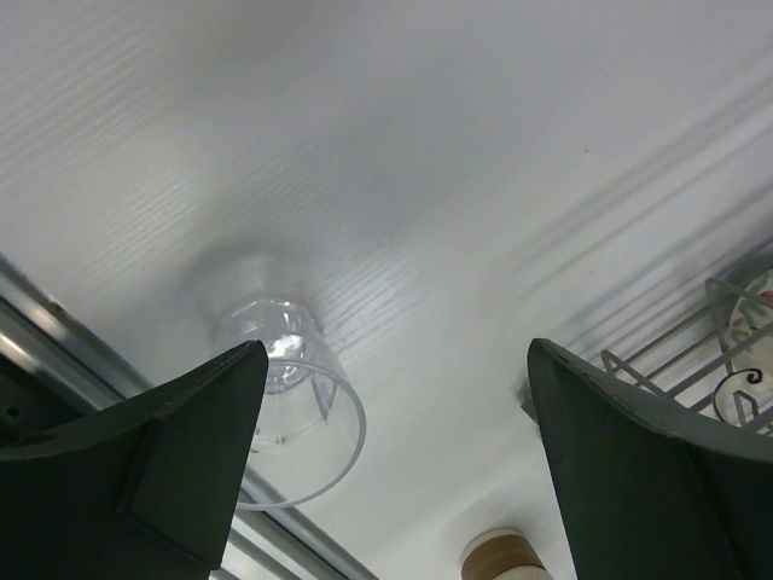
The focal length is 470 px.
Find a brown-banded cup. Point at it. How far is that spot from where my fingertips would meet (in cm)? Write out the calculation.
Where the fingertips would meet: pixel (395, 351), depth ~ 14.9 cm
Brown-banded cup: pixel (507, 560), depth ~ 38.3 cm
Forward = object depth - fingertip depth = 38.3 - 14.9 = 23.4 cm
Right of the fingertips ~ 9.4 cm
Down from the fingertips ~ 20.2 cm
Distance = sqrt(forward**2 + right**2 + down**2) = sqrt(23.4**2 + 9.4**2 + 20.2**2) = 32.3 cm
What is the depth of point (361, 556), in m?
0.382
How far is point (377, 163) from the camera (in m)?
0.265
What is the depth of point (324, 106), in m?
0.247
